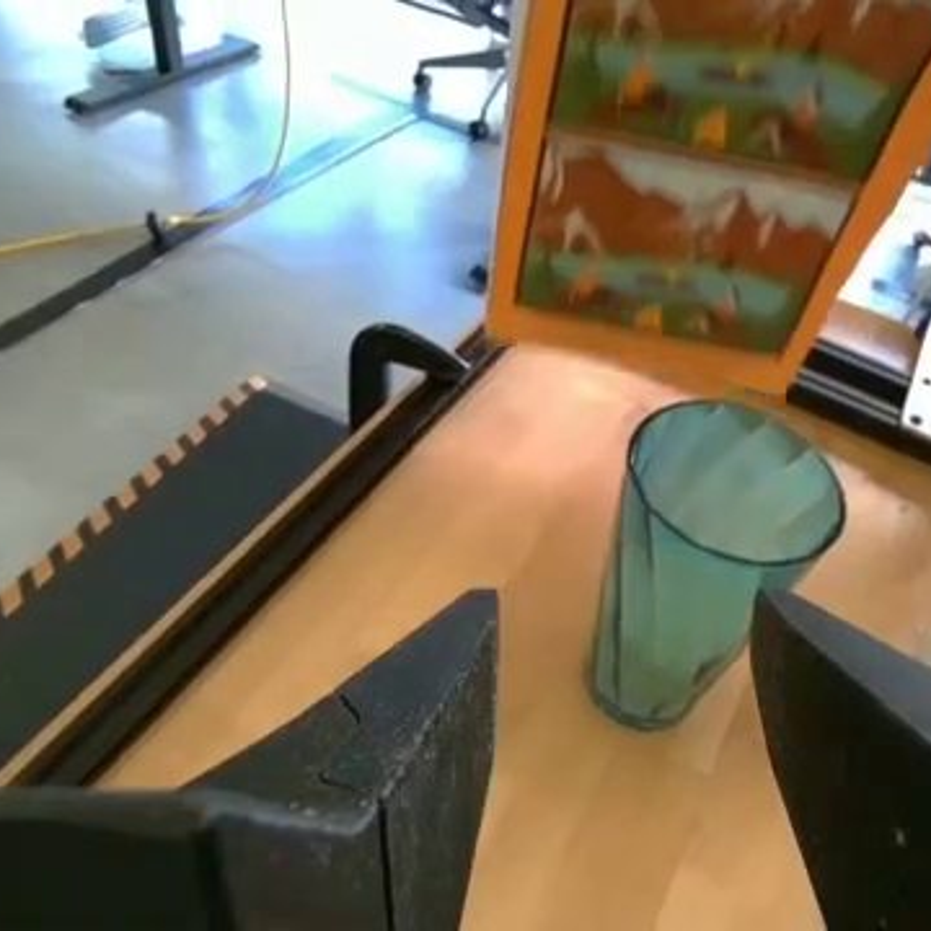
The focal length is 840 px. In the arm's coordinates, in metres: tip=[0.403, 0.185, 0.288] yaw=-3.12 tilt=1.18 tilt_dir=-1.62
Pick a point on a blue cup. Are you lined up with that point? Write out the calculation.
Blue cup: pixel (730, 500)
Where the gripper would land, going straight down: below the image
Offset right in the image: about 0.103 m
Offset up in the image: about 0.208 m
Image right, in the arm's axes = (cos(yaw), sin(yaw)) = (cos(-3.12), sin(-3.12)) = (-1.000, -0.022)
Image up, in the arm's axes = (-sin(yaw), cos(yaw)) = (0.022, -1.000)
Move = offset right * image right + offset up * image up = 0.103 * (-1.000, -0.022) + 0.208 * (0.022, -1.000) = (-0.098, -0.210) m
Target = tip + move = (0.403, 0.185) + (-0.098, -0.210) = (0.305, -0.025) m
Distance to move = sqrt((-0.098)^2 + (-0.210)^2) = 0.232 m
Lined up (within 0.02 m)? 0.232 >= 0.02, so no
